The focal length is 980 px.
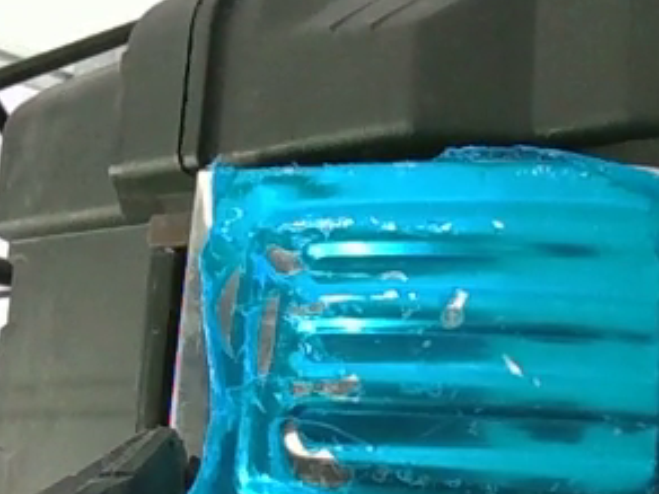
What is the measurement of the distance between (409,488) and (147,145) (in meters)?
0.094

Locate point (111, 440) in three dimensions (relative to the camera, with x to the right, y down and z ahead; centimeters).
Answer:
(-4.7, 4.3, 21.7)

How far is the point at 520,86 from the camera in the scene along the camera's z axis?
16.8 cm

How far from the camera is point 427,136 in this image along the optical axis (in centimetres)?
16.7

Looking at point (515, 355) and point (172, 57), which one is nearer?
point (515, 355)

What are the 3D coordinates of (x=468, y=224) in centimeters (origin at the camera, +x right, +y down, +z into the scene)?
(2.2, -0.3, 15.5)

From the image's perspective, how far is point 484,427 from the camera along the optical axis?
0.487 ft

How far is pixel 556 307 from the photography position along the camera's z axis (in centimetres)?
14.9

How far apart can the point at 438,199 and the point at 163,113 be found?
0.072m

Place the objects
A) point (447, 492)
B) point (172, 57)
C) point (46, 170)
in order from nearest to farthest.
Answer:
point (447, 492) → point (172, 57) → point (46, 170)

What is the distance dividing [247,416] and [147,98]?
0.078m

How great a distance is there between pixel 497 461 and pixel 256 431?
4.1 centimetres

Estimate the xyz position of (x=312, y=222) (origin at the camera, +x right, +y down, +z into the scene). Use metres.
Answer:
(-0.002, -0.004, 0.166)

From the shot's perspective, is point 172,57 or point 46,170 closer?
point 172,57

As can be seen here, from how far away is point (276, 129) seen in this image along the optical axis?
0.614ft

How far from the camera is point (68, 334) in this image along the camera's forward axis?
239 mm

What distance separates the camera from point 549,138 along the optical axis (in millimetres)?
164

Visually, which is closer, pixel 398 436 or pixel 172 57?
pixel 398 436

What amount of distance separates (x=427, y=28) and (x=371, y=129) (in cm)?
2.0

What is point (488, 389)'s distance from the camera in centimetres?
14.9

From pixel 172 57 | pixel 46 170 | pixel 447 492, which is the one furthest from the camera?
pixel 46 170

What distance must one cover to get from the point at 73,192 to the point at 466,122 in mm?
116

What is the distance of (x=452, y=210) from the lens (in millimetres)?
156
